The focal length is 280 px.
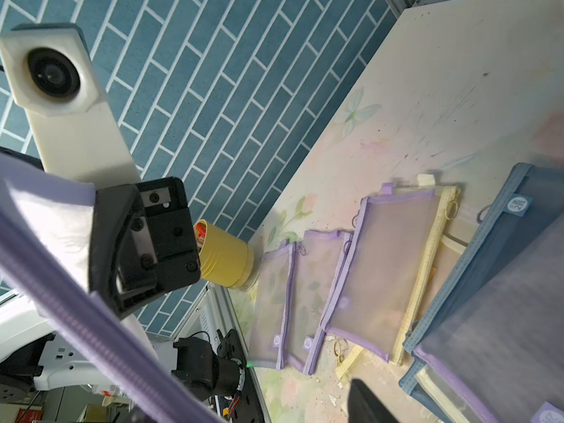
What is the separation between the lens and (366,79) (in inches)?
24.99

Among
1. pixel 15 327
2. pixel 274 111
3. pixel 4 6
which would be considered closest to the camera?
pixel 15 327

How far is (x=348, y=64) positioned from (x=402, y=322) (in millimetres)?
540

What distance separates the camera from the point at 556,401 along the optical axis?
24.2 cm

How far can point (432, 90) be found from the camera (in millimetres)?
491

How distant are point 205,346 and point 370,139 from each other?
46.3 centimetres

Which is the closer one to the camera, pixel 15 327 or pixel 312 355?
pixel 15 327

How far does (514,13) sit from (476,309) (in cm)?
39.7

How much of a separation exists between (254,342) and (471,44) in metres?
0.583

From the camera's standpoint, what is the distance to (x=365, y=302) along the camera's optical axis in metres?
0.396

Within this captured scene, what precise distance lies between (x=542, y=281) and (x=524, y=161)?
0.443 feet

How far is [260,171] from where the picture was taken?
707 millimetres

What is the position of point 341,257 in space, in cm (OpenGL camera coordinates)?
(9.3, -7.0, -46.0)

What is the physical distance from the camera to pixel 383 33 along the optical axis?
66.9 centimetres

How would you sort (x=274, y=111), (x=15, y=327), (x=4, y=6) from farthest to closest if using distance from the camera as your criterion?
(x=274, y=111) → (x=4, y=6) → (x=15, y=327)

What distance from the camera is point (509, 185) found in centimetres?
33.2

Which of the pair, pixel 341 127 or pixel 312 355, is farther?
pixel 341 127

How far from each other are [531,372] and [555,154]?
0.216m

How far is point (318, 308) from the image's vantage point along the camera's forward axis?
17.93 inches

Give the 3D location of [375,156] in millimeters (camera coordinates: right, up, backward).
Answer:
(160, 88, -520)

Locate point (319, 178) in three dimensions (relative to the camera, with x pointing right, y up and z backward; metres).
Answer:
(0.076, 0.063, -0.608)

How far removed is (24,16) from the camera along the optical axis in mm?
415
